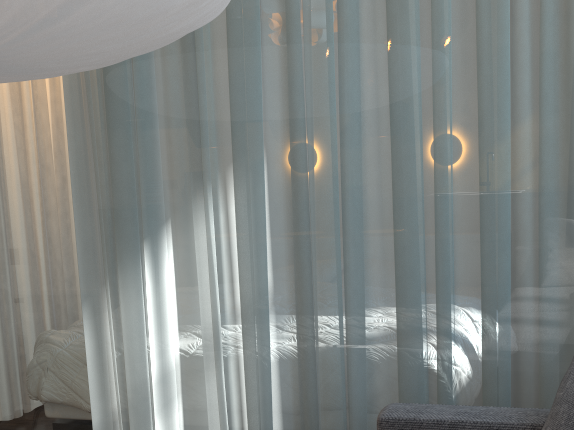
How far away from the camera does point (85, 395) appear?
304 cm

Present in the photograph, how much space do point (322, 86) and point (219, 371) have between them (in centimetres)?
96

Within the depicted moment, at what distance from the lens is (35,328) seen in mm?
3083

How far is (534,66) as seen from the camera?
248cm

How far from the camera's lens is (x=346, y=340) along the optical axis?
2.71 metres

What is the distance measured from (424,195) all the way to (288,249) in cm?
45

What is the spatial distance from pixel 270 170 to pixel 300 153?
0.36 feet

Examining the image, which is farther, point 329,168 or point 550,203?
point 329,168

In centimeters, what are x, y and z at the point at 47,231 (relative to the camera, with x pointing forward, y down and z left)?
(304, 6, 82)

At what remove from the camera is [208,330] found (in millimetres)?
2860

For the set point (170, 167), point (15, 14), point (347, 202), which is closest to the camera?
point (15, 14)

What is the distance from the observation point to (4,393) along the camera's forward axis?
10.3 ft

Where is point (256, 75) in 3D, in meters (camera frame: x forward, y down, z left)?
(2.75, -0.42, 0.09)

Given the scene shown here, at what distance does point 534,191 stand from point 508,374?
0.53m

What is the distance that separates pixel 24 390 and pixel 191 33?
54.5 inches

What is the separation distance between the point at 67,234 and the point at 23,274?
24cm

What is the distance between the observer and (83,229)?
2.99 meters

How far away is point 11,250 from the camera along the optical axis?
3091mm

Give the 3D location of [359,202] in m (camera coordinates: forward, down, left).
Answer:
(2.66, -0.04, -0.22)

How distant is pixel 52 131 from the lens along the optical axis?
9.84 feet

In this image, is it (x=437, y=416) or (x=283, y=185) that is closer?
(x=437, y=416)

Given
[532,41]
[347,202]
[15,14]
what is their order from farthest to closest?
1. [347,202]
2. [532,41]
3. [15,14]

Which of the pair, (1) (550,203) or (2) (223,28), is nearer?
(1) (550,203)
